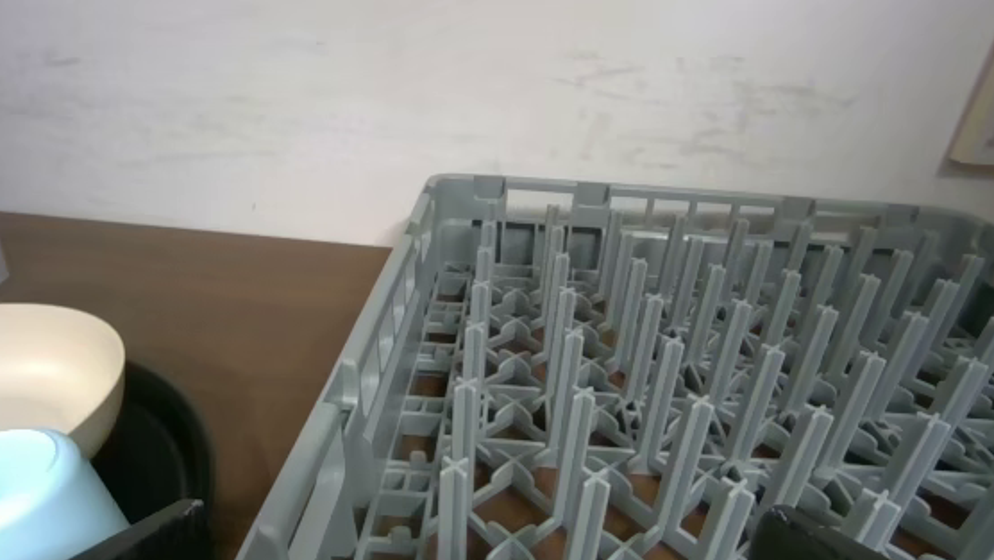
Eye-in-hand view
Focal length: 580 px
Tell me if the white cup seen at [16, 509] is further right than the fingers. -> No.
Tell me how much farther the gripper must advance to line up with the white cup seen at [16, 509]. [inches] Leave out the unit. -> 3.3
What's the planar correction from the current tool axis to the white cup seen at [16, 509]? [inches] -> left 6.5, down 2.9
